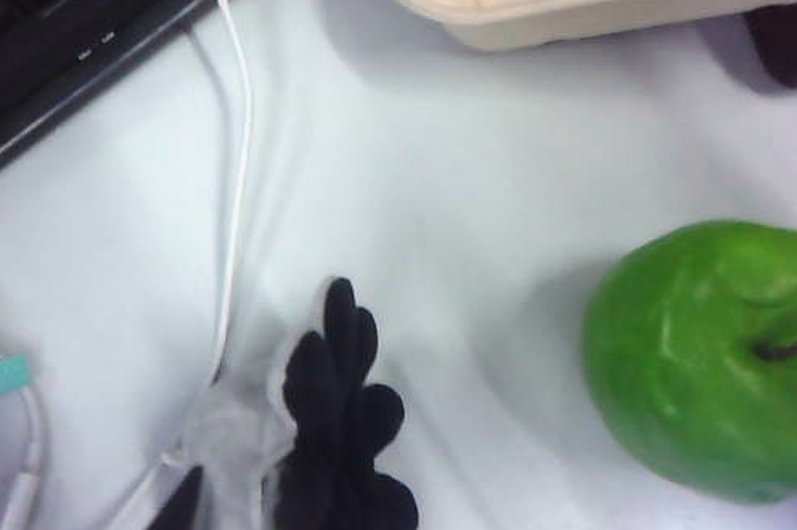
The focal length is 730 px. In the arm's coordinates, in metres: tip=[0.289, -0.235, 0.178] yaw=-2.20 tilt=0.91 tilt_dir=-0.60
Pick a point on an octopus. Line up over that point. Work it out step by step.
Octopus: at (338, 460)
Going straight down, the gripper lands at: (292, 491)
Error right in the picture ≈ 0.014 m
Error up in the picture ≈ 0.008 m
Picture right, in the arm's axes = (cos(yaw), sin(yaw)) = (cos(-2.20), sin(-2.20)) = (-0.589, -0.808)
Picture up, in the arm's axes = (-sin(yaw), cos(yaw)) = (0.808, -0.589)
Move = error right * picture right + error up * picture up = 0.014 * (-0.589, -0.808) + 0.008 * (0.808, -0.589) = (-0.002, -0.016) m
Target = tip + move = (0.289, -0.235) + (-0.002, -0.016) = (0.287, -0.251) m
Distance to move = sqrt((-0.002)^2 + (-0.016)^2) = 0.016 m
Lined up before the move (within 0.02 m)? 0.016 < 0.02, so yes
